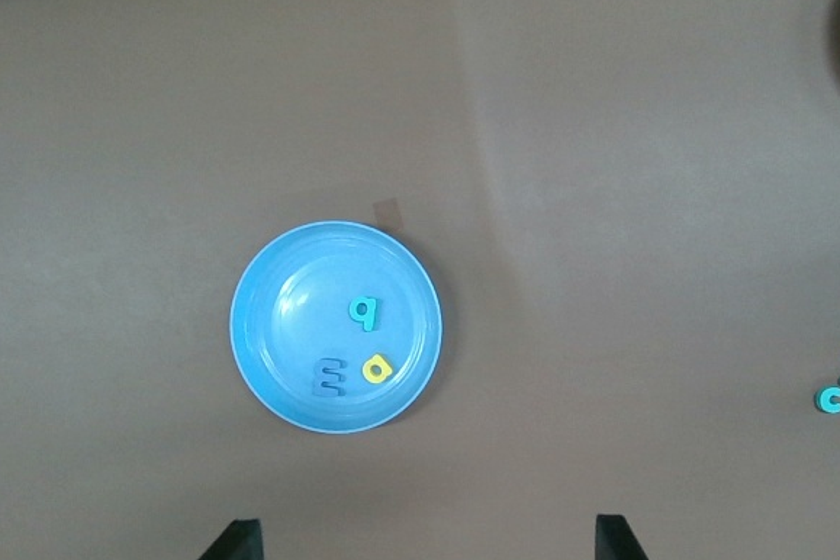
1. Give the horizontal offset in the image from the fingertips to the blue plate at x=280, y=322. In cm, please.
Left by 17.0 cm.
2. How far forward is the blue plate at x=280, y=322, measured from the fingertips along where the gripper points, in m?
Approx. 0.379 m.
